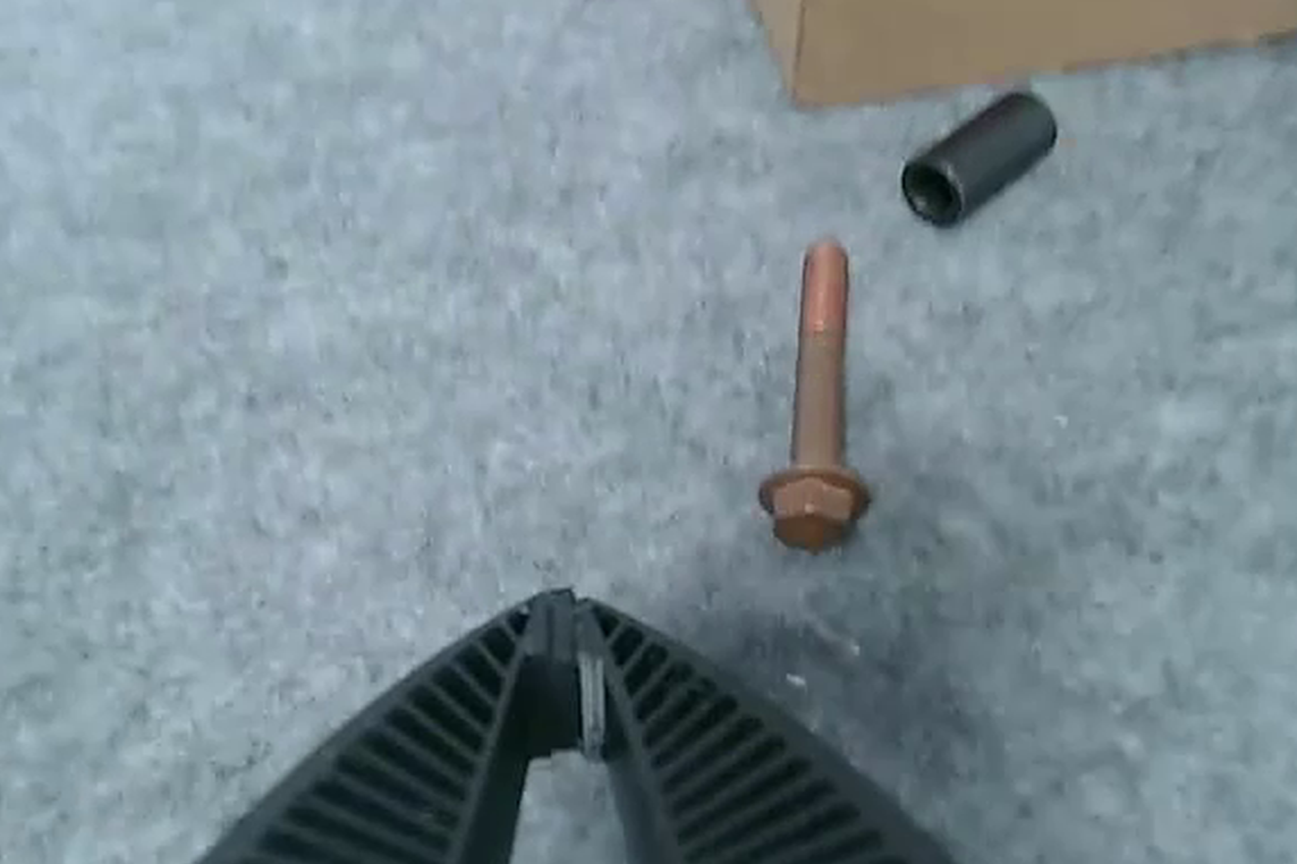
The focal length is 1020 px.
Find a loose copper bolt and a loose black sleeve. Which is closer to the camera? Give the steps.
Loose copper bolt: at (817, 400), depth ≈ 20.4 cm
Loose black sleeve: at (978, 157), depth ≈ 22.9 cm
Depths: 20.4 < 22.9
Answer: loose copper bolt
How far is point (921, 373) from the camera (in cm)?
21.8
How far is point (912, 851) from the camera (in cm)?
8.3
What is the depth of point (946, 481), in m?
0.204
